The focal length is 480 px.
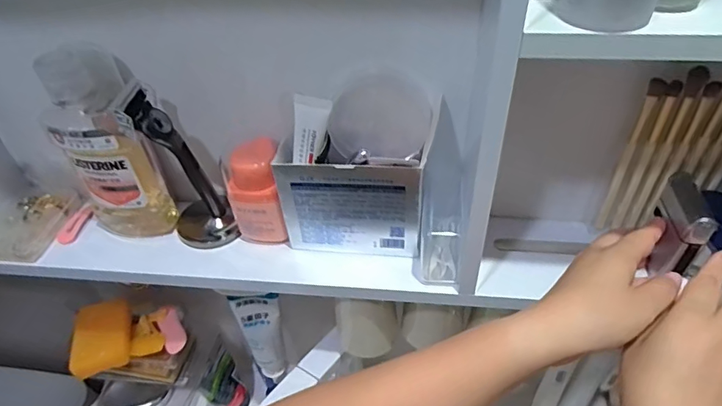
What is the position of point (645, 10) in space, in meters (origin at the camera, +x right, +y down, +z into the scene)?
(0.147, -0.099, 0.250)

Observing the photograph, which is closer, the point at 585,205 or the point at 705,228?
the point at 705,228

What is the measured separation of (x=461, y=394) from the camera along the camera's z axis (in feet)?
0.93

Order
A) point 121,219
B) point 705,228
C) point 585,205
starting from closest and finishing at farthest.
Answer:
point 705,228 < point 585,205 < point 121,219

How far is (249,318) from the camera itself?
1.666ft

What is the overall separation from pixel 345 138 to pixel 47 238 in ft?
1.00

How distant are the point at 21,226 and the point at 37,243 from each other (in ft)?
0.08

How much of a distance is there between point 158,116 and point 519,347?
32.6 centimetres

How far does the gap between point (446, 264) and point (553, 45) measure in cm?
21.1

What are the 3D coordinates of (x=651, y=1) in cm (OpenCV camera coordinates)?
(14.8, -10.2, 24.7)

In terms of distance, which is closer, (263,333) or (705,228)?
(705,228)

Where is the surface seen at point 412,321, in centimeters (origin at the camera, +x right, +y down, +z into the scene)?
(5.3, 12.0, 47.2)

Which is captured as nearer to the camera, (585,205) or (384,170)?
(384,170)

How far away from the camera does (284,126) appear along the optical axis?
0.40m

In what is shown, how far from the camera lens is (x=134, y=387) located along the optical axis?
71.7 centimetres

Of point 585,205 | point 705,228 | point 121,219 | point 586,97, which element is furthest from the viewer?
point 121,219

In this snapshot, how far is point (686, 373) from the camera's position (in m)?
0.29

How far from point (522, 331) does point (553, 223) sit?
0.18 m

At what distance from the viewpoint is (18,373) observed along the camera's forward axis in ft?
4.19

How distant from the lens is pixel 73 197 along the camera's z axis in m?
0.50

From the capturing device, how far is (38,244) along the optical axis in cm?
45.5

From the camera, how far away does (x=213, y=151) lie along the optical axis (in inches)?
17.53

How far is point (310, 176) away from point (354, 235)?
0.235 feet
